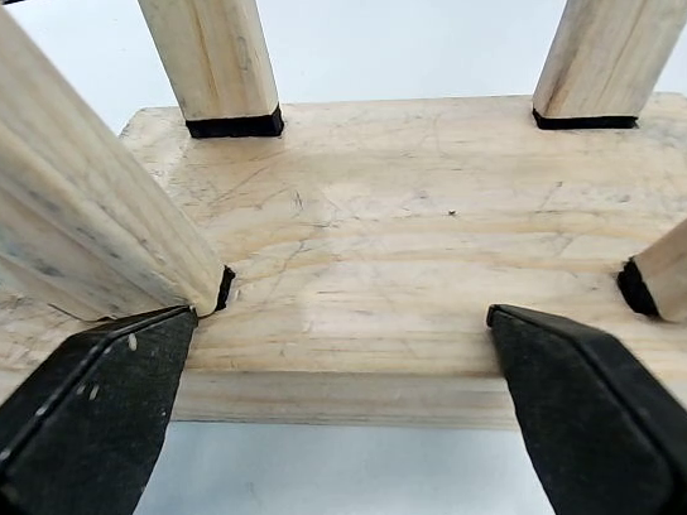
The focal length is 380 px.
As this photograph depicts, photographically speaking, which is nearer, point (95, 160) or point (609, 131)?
point (95, 160)

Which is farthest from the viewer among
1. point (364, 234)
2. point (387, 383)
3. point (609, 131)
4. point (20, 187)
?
point (609, 131)

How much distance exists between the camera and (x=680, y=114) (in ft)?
0.57

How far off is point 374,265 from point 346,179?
0.151 ft

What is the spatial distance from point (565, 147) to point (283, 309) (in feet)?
0.44

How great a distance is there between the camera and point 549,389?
2.70 inches

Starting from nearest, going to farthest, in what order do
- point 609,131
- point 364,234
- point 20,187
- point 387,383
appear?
point 20,187, point 387,383, point 364,234, point 609,131

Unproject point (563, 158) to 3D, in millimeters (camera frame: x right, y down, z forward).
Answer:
(84, -37, 150)

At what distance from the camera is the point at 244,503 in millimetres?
100

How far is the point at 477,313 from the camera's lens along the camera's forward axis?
10.0 cm

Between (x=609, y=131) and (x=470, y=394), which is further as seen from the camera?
(x=609, y=131)

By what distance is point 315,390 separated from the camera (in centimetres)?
9.7

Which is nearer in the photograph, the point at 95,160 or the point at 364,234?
the point at 95,160

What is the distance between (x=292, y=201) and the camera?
0.14 metres

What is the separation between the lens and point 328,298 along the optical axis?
10.5 cm

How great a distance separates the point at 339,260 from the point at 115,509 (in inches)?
3.07

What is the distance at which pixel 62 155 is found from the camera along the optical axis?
0.212 feet

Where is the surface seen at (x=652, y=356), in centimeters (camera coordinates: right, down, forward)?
(7.4, 2.4, 9.0)

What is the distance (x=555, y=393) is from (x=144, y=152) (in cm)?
17.7

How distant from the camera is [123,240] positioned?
0.08 m

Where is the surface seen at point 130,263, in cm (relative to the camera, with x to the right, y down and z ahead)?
(-4.6, 0.1, 8.3)

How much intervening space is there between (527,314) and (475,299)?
0.074 feet
